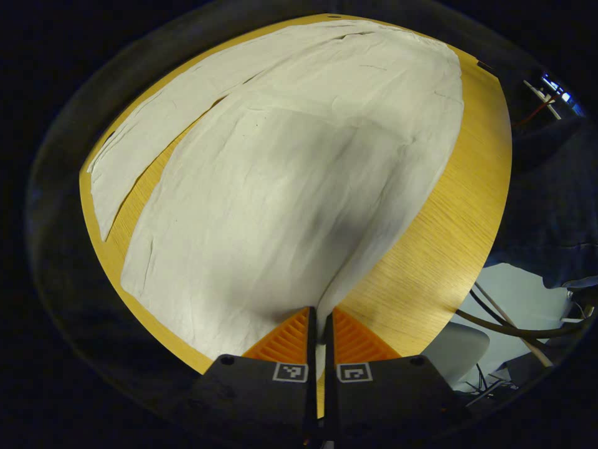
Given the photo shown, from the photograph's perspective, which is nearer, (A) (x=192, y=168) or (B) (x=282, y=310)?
(B) (x=282, y=310)

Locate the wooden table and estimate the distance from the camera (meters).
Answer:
(460, 206), 0.125 meters

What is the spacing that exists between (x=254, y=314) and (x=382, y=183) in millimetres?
148

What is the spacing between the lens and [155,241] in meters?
0.15

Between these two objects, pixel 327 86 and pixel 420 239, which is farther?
pixel 327 86

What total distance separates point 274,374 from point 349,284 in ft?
0.29

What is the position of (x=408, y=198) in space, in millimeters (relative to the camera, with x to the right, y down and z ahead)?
(81, -23, 131)

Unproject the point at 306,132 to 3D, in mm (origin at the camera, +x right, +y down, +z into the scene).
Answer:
(5, -87, 149)

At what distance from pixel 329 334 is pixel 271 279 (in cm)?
6.0

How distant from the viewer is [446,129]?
134mm

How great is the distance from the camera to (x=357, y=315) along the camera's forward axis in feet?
0.41

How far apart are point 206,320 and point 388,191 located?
0.618ft

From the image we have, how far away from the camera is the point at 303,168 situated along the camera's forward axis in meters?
0.14

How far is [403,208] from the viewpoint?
131 millimetres

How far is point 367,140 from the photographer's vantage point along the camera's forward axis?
14.1 cm

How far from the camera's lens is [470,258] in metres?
0.12

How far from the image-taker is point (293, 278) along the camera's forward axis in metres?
0.14
